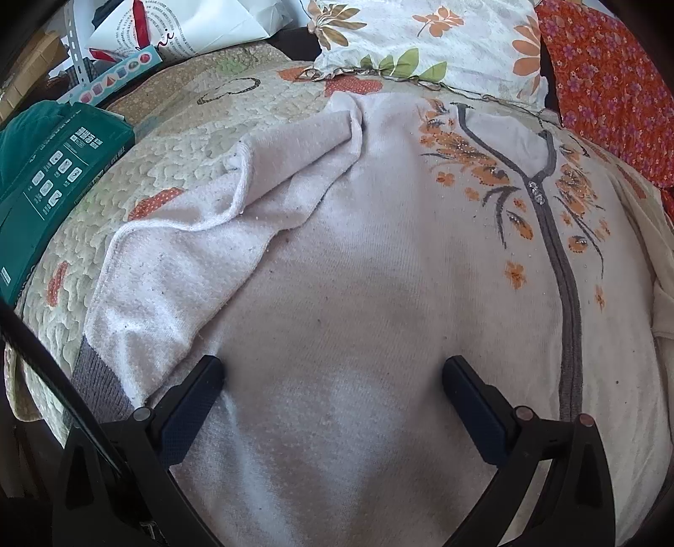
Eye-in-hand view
What is the distance between the camera and the pale pink sweater at (x=378, y=261)?
13.5 cm.

Is the spot at pixel (x=234, y=253) more distant from the camera than 30 cm? Return a boolean.
False

distance from camera to the spot at pixel (x=286, y=90)?
28.5 cm.

The spot at pixel (x=256, y=236) nearer to the lens than the quilted bedspread at (x=181, y=139)? Return a boolean.
True

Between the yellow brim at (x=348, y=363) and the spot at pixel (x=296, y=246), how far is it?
Not in frame.

